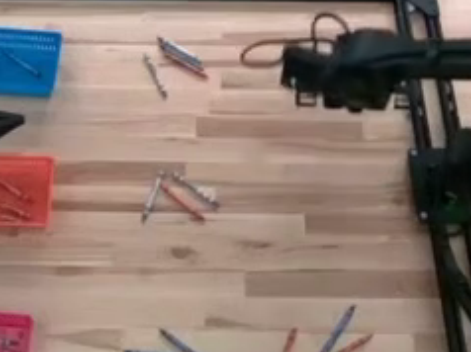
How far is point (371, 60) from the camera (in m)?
0.783
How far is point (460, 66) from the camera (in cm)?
72.2
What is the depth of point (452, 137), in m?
0.934
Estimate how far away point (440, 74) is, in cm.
75.2
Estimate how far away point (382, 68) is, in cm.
77.5
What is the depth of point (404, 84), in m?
0.943
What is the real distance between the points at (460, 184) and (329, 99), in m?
0.222
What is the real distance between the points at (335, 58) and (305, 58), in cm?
4.0
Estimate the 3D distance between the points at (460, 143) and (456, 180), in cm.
5.9
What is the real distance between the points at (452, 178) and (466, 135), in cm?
6.7
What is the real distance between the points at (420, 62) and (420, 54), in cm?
1.2
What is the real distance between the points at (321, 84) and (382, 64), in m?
0.095
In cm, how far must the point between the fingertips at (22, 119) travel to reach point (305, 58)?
40.7
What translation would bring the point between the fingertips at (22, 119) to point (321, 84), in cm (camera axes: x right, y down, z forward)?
41.2, -5.0, -5.6
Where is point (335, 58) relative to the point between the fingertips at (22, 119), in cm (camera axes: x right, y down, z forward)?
43.3, -8.5, -4.6
